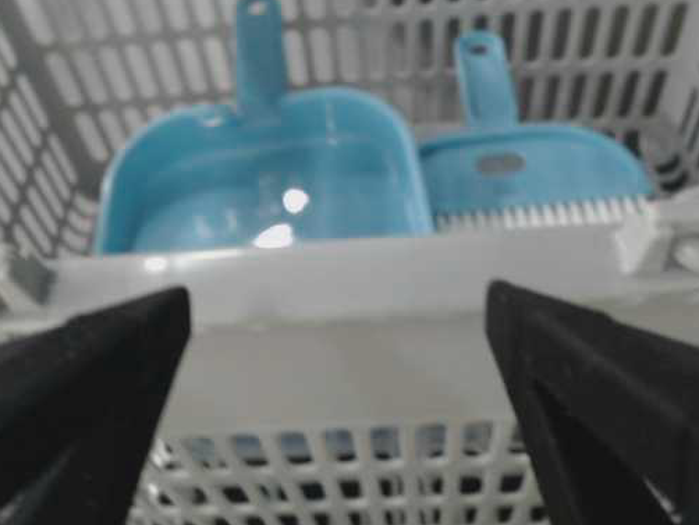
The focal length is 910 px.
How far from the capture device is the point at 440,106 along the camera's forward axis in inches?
20.62

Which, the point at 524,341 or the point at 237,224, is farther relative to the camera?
the point at 237,224

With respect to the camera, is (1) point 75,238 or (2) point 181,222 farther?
(1) point 75,238

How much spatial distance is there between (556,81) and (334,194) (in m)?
0.180

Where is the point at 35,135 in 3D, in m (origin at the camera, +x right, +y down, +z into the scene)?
(-0.175, -0.071, 0.499)

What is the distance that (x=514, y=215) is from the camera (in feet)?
1.349

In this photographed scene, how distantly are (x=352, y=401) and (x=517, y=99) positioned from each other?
0.305 metres

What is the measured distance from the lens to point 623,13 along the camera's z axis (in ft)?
1.651

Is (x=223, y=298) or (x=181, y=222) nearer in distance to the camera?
(x=223, y=298)

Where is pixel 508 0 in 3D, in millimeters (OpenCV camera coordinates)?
(84, -139, 483)

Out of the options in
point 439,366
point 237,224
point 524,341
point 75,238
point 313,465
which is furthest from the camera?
point 75,238

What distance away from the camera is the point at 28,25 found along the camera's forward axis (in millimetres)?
481

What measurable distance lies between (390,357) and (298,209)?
18.1cm

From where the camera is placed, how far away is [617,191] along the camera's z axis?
1.363 feet

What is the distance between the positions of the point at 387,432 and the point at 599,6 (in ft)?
0.958

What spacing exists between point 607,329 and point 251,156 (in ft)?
1.071

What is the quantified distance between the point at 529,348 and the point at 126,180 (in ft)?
1.004

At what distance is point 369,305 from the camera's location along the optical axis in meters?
0.195

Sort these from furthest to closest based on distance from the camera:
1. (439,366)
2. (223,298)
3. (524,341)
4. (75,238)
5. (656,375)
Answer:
(75,238), (439,366), (223,298), (524,341), (656,375)

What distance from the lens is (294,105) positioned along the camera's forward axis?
0.425 metres

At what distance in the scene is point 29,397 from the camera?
0.306ft

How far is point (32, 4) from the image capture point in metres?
0.479

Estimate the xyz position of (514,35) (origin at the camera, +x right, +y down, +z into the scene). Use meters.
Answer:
(0.090, -0.124, 0.500)
